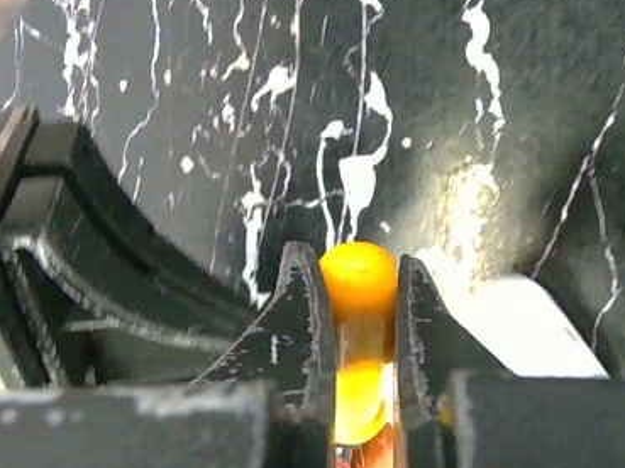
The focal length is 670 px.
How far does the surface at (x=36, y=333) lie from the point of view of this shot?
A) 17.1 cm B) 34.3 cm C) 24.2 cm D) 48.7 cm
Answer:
A)
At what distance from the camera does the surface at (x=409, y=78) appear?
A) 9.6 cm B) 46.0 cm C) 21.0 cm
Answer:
C)
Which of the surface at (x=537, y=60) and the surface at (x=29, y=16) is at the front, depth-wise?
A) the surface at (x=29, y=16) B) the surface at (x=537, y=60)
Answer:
B)
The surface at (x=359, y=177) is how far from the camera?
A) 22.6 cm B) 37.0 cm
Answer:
A)
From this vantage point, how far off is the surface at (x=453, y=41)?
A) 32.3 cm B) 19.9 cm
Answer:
B)
